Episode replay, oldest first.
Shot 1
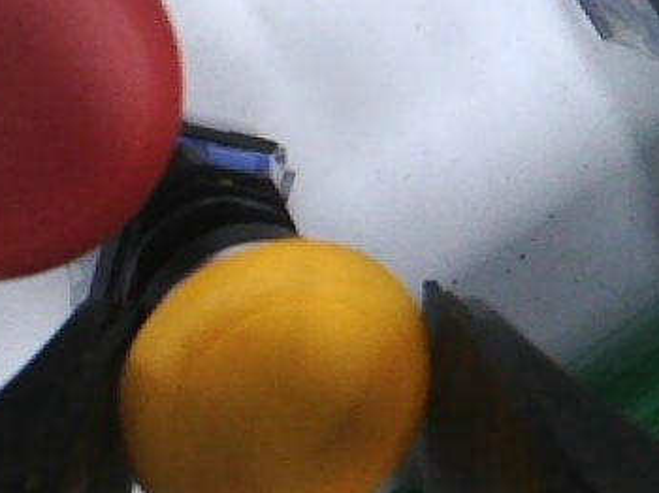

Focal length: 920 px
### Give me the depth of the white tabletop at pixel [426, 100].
18.5 centimetres.

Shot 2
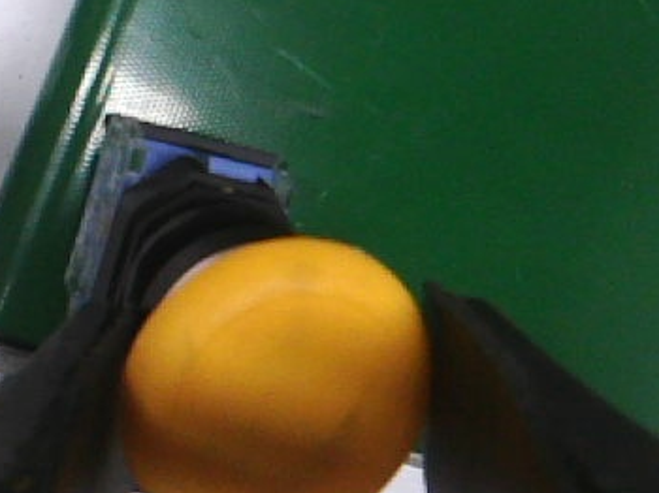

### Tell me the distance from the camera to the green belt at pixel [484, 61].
20.1 centimetres.

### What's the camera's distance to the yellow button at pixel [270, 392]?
11.0 centimetres.

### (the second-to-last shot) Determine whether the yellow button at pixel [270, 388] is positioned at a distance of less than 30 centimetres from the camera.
Yes.

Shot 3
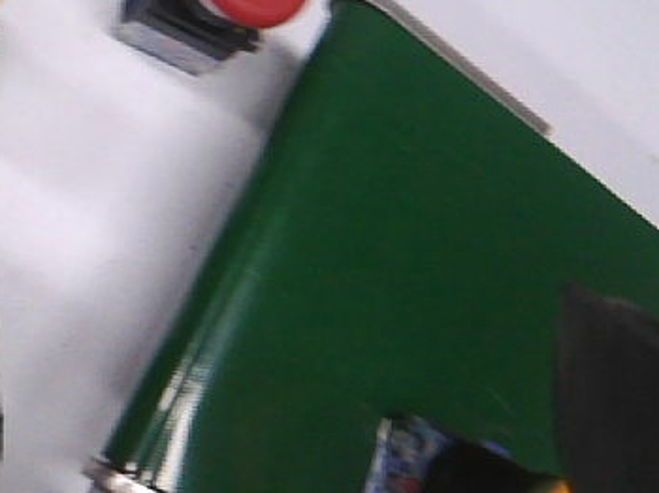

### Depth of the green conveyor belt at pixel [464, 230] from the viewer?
28.4 centimetres.

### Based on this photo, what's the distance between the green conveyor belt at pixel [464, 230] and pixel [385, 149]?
3.7 centimetres.

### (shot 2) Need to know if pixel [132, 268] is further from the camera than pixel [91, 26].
No.

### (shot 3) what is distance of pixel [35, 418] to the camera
28.5 centimetres.

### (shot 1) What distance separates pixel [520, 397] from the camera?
9.5 centimetres.

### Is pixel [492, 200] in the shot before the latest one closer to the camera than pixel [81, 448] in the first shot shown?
No.

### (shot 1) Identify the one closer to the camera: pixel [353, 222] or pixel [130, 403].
Pixel [130, 403].

